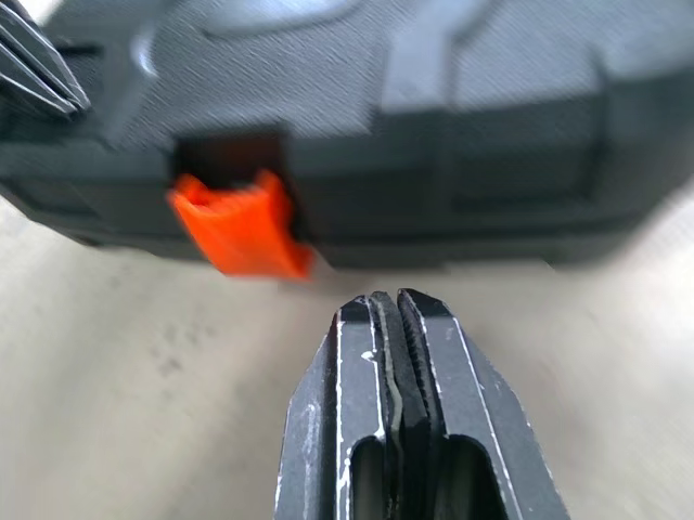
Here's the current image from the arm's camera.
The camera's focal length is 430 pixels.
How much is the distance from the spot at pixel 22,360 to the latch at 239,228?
About 13.2 centimetres

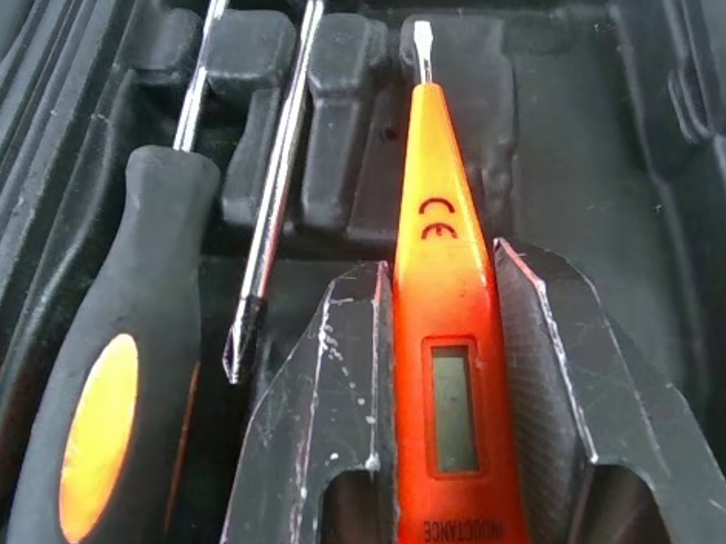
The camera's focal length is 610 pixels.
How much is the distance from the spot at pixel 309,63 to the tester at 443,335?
About 6.4 centimetres

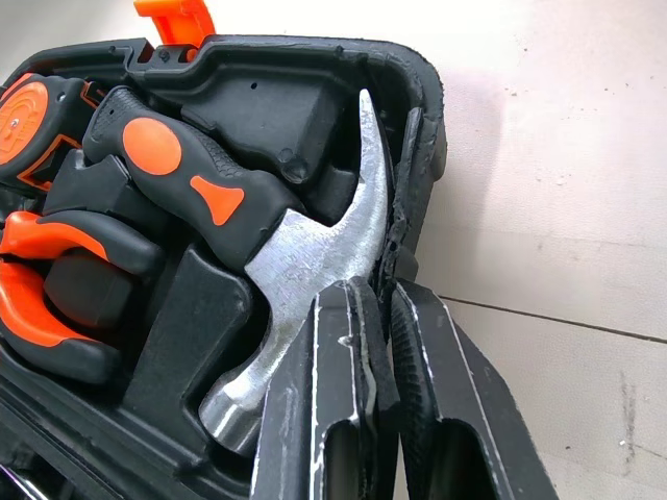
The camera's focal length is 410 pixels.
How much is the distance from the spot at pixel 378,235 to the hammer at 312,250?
About 1.7 centimetres

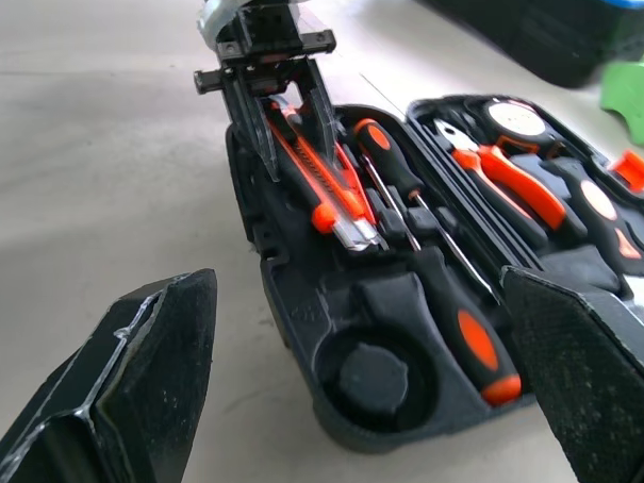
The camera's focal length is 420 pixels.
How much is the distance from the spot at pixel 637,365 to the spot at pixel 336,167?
About 23.1 centimetres

